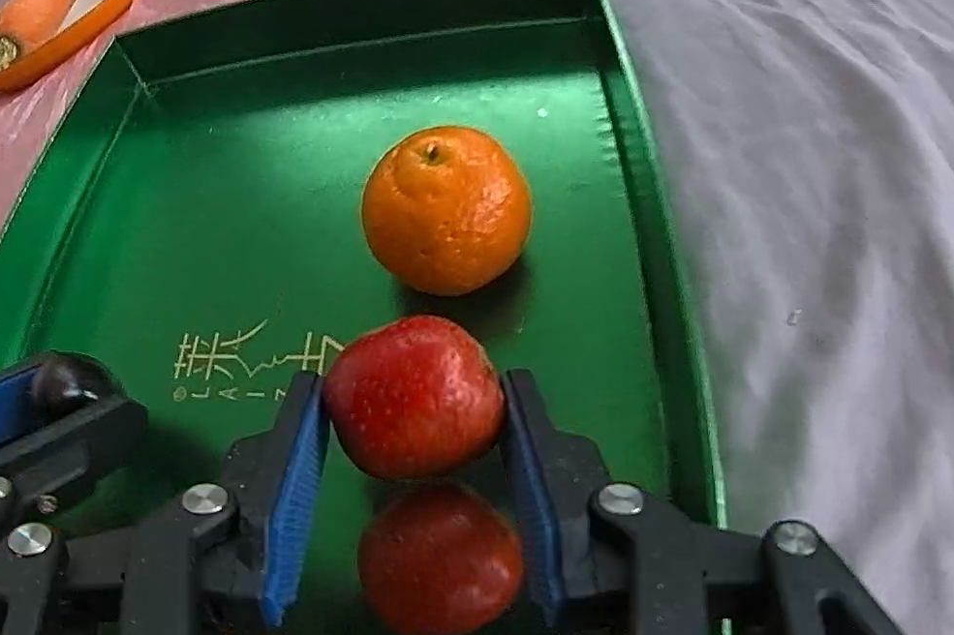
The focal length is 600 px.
Measure the width of the red fruit at 415,397 from the image.
(a) 3 cm
(b) 2 cm
a
Where along the depth axis is the orange dish, counting from the camera?
(a) 34 cm
(b) 21 cm
(c) 55 cm
a
In this image, which is closer: the red fruit at 415,397 or the green tray?
(a) the green tray
(b) the red fruit
b
